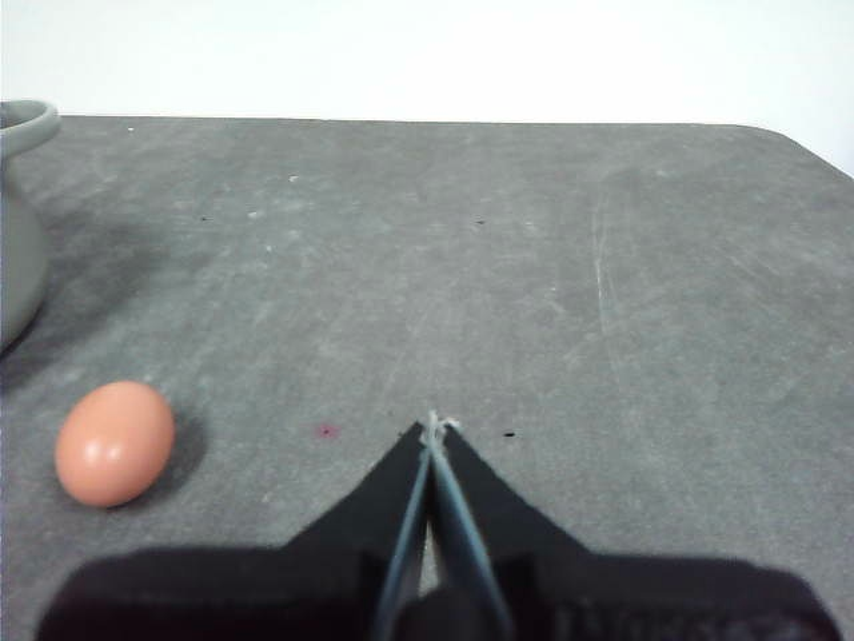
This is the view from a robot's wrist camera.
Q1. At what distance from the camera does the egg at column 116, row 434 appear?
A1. 24.1 cm

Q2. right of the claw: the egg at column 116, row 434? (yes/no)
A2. no

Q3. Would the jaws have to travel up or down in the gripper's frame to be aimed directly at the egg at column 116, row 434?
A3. down

